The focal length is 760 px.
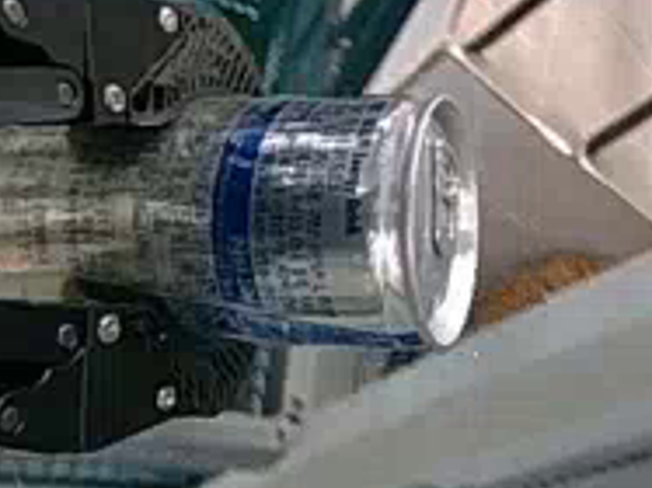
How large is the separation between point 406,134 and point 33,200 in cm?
7.8

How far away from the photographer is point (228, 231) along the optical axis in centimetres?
15.2

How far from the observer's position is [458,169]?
6.61 inches

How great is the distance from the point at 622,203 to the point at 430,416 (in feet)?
3.187

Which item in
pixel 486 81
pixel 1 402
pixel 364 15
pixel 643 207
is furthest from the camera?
pixel 643 207

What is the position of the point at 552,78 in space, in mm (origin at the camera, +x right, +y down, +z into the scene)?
(403, -298, 1301)

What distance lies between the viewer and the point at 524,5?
1.125 meters

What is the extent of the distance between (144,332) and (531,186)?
120.9 cm

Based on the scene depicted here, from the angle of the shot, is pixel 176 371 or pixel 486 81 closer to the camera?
pixel 176 371

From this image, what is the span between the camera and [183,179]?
15.7 centimetres

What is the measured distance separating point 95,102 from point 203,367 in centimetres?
6.2

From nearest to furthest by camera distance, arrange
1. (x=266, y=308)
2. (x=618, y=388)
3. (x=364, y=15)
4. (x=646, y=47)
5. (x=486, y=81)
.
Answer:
(x=266, y=308) < (x=364, y=15) < (x=618, y=388) < (x=486, y=81) < (x=646, y=47)

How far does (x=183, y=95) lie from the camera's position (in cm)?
17.0

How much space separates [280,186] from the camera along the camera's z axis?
148 millimetres

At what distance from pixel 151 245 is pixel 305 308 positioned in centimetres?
3.4

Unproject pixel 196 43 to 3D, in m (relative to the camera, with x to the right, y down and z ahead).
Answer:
(-0.027, -0.044, 0.172)

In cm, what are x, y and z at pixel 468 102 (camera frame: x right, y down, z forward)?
(23.2, -23.0, 121.0)

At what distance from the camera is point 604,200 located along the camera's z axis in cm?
127.2

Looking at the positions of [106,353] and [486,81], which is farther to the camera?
[486,81]

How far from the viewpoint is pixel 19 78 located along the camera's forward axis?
0.429 ft

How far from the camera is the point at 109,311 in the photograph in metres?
0.153

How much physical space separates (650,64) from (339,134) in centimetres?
166.2

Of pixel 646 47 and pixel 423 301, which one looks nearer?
pixel 423 301
